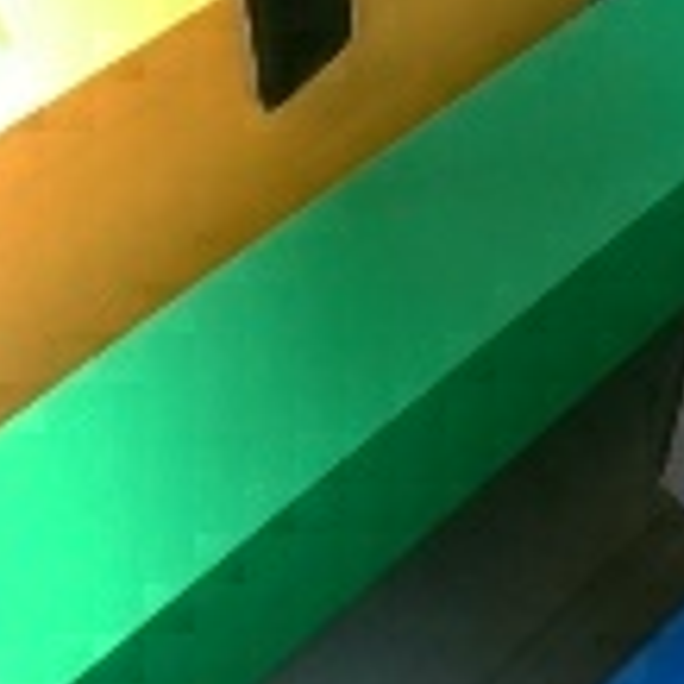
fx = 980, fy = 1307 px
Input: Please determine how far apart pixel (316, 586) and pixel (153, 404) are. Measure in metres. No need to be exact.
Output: Somewhere around 0.04 m.
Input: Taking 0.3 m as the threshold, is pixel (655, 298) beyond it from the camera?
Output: No
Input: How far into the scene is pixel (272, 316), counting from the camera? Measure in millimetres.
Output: Its depth is about 166 mm.
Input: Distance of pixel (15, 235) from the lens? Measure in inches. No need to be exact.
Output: 7 in.
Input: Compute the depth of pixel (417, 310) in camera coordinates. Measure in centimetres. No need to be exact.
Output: 16 cm from the camera.
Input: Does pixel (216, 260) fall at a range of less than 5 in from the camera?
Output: No
